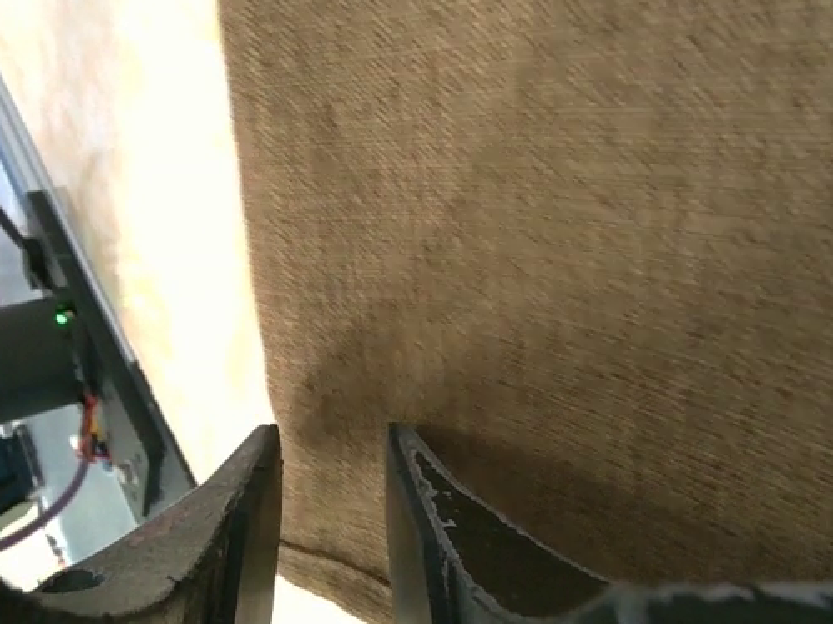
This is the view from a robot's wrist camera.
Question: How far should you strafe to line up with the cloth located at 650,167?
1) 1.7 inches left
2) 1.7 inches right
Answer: 2

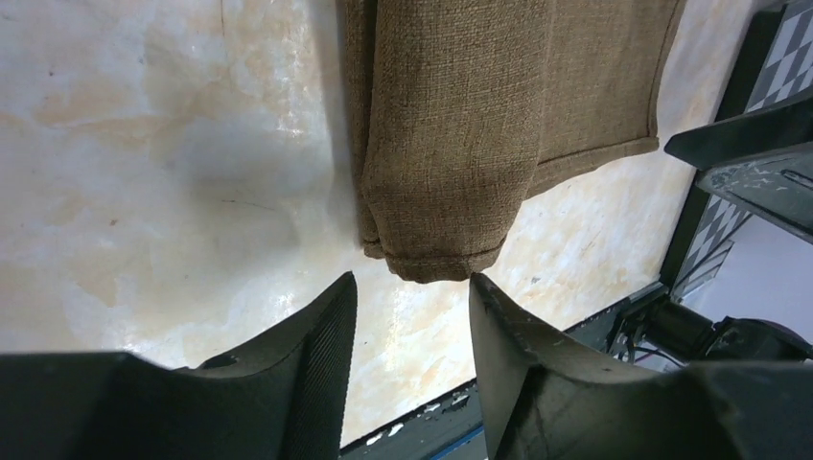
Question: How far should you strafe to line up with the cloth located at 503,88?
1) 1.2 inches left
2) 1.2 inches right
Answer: 2

